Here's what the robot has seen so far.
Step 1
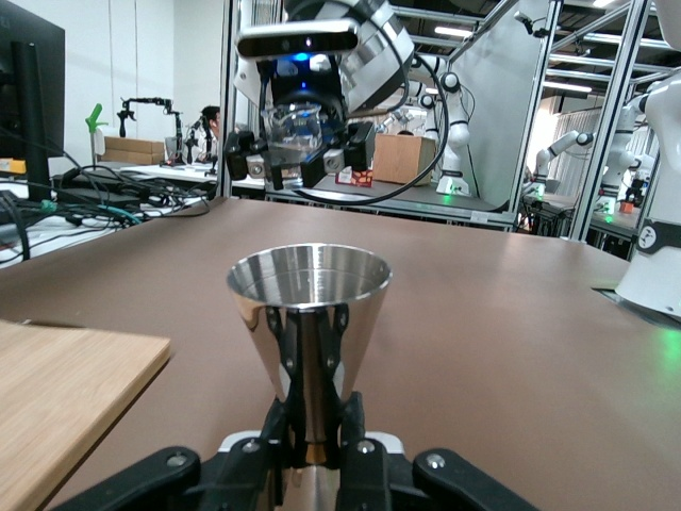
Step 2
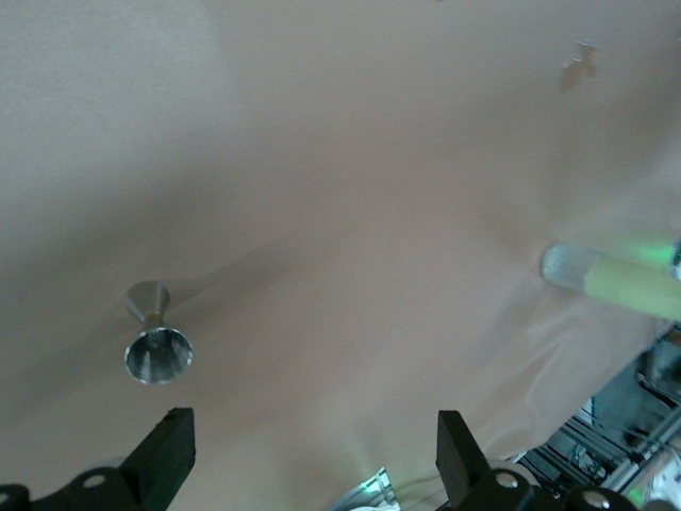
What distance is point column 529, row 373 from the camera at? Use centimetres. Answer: 79.6 cm.
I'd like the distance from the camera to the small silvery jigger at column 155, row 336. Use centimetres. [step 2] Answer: 34.4 cm.
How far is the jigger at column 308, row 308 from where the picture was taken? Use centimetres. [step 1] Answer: 9.8 cm.
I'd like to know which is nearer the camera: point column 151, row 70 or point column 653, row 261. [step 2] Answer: Point column 151, row 70.
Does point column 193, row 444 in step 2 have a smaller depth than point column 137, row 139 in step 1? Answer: Yep.
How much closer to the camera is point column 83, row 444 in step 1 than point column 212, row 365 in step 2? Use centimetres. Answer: 21.2 cm.
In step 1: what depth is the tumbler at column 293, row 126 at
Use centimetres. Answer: 35.5 cm.
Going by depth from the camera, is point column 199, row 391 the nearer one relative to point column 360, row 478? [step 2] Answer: Yep.
